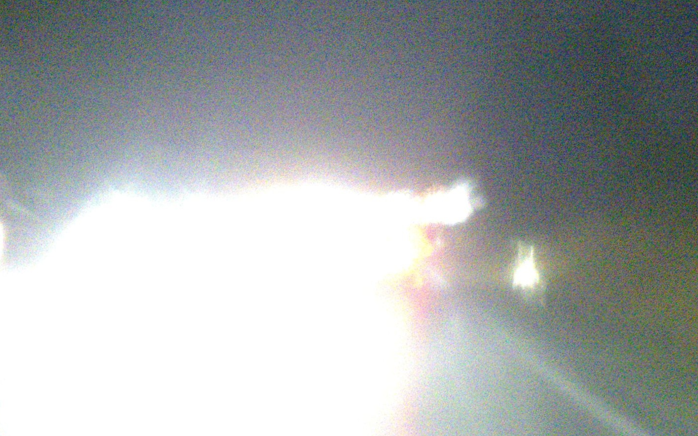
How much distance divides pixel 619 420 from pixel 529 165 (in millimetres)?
63439

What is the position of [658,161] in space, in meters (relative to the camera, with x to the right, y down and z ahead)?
(2.55, -0.46, 13.88)

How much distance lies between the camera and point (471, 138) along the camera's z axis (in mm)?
76888

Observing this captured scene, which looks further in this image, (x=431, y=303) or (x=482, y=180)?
(x=482, y=180)

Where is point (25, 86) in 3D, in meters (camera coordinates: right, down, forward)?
(-6.86, -2.78, 36.16)

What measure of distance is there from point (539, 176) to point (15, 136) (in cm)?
4371

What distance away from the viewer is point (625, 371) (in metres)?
17.7

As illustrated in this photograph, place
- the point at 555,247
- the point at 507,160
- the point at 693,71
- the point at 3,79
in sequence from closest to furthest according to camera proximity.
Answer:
the point at 693,71 < the point at 555,247 < the point at 3,79 < the point at 507,160

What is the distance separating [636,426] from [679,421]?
1.11 meters

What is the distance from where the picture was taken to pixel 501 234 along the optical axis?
7706 centimetres

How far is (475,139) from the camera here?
7701cm

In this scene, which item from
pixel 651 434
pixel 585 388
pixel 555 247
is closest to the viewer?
pixel 651 434

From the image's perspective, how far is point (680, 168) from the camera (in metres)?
13.9

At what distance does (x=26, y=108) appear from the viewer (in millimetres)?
36228

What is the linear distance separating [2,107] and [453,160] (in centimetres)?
4268

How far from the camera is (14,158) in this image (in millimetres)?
36219

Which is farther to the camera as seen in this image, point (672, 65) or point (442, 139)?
point (442, 139)

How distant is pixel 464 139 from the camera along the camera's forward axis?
3033 inches

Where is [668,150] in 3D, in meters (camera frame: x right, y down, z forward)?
(2.64, -0.56, 13.97)

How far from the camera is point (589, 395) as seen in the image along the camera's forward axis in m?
15.3

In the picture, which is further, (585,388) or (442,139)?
(442,139)

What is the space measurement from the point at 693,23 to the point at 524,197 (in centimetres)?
6330

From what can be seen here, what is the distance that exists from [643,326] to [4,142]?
15.9 m
